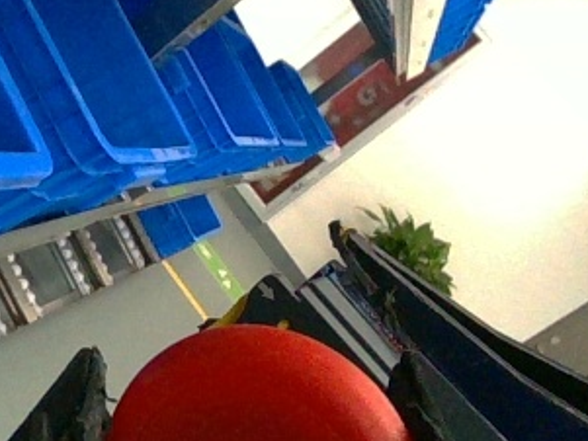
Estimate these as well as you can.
Input: Does point (x=153, y=410) lie beyond 40 millimeters of the camera?
Output: Yep
Input: So how far away from us is point (x=243, y=397) in this picture in millimetres?
Output: 84 millimeters
Input: Along the viewing direction, how far away is point (x=331, y=365) in millimetres?
Output: 89 millimeters
Input: What's the camera depth reading for point (x=221, y=430) in millimetres?
Output: 83 millimeters
Input: Guess how far point (x=129, y=399) is from the lens. Give it in millimetres.
Output: 86 millimeters
Input: 700 millimeters — is point (x=26, y=166) closer than that to the camera?
Output: Yep
